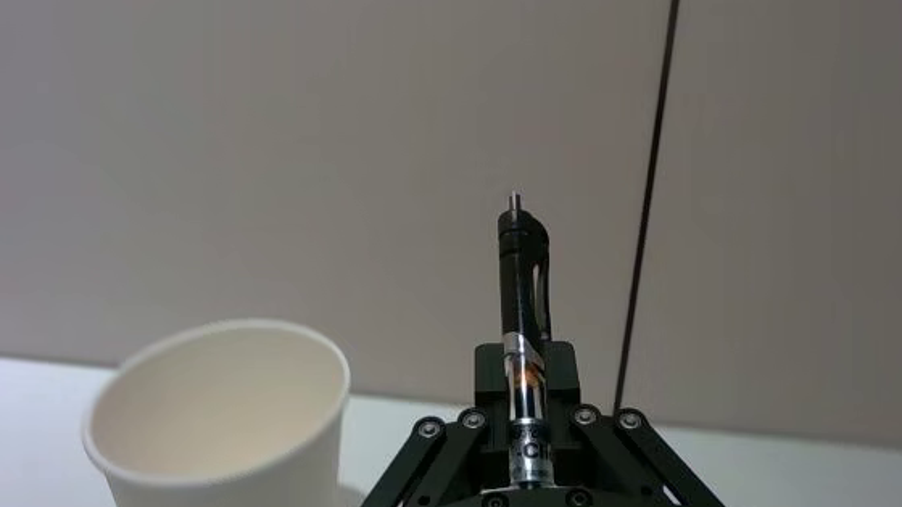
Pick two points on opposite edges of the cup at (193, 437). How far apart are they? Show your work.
True size ≈ 8.6 cm
Edge pixels: (82, 437), (340, 437)
Apparent size = 340 - 82 = 258 px
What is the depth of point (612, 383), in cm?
37.0
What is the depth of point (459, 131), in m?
0.33
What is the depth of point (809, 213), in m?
0.32
